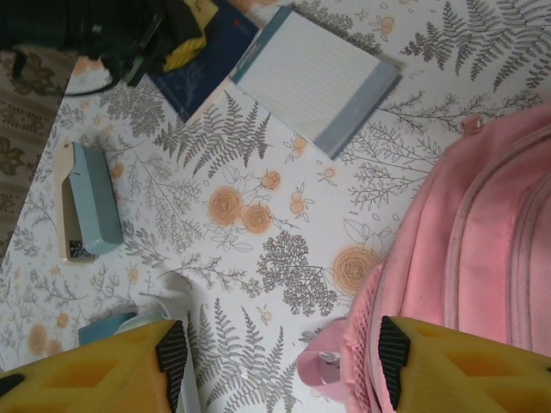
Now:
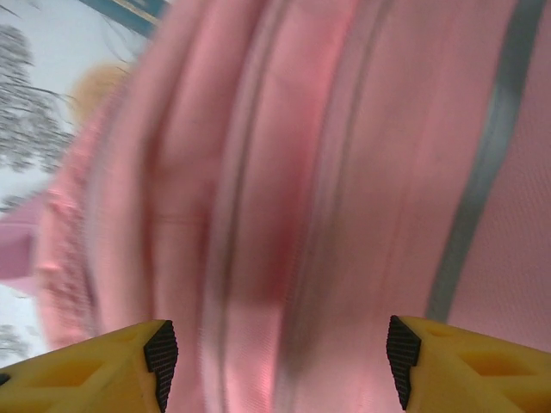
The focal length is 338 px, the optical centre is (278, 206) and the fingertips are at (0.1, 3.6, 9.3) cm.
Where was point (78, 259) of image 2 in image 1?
[362, 377]
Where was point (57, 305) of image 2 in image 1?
[358, 405]
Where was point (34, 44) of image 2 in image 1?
[308, 242]
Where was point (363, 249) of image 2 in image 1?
out of view
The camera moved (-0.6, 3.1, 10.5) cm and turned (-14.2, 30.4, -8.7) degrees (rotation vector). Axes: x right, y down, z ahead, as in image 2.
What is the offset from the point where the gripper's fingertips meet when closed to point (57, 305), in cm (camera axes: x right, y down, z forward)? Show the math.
In image 1: (358, 405)
Lens distortion: small
With the camera's turn undone = (358, 405) rotated by (14.2, -30.4, 8.7) degrees = (152, 304)
Parallax in x = 152 - 57 = 95 px
Pixels from centre = 152 - 278 = -126 px
Depth = (focal length * move right - pixels from centre * move ahead) / parallax = (338 * (-0.6) - (-126) * 10.5) / 95 = (-202.8 - (-1323)) / 95 = 1120.2 / 95 = 11.8 cm
Right of the camera = (x - centre x) * depth / focal length = (57 - 278) * 11.8 / 338 = -7.7 cm
Down from the camera = (y - centre y) * depth / focal length = (305 - 206) * 11.8 / 338 = 3.5 cm
Offset = (right, down, depth) - fingertips = (-7.7, 3.5, 11.8) - (0.1, 3.6, 9.3) = (-7.8, -0.1, 2.5) cm
Between the fingers? no
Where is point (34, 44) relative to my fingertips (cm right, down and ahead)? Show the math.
In image 1: (308, 242)
Lens distortion: small
With the camera's turn undone = (308, 242) rotated by (14.2, -30.4, 8.7) degrees = (118, 145)
Parallax in y = 145 - 44 = 101 px
Pixels from centre = 145 - 206 = -61 px
Depth = (focal length * move down - pixels from centre * move ahead) / parallax = (338 * 3.1 - (-61) * 10.5) / 101 = (1047.8 - (-640.5)) / 101 = 1688.3 / 101 = 16.7 cm
Right of the camera: about -12.2 cm
Down from the camera: about -8.1 cm
Offset = (right, down, depth) - fingertips = (-12.2, -8.1, 16.7) - (0.1, 3.6, 9.3) = (-12.3, -11.7, 7.4) cm
Between the fingers? no
